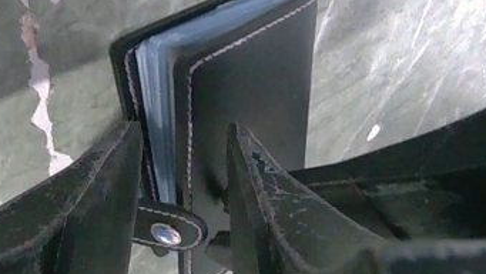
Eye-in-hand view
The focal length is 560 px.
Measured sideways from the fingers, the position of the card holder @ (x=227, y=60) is 0.5 cm right.
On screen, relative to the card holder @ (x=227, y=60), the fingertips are lower.
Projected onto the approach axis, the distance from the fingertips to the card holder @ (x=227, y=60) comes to 2.8 cm.
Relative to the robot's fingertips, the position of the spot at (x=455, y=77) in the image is higher.
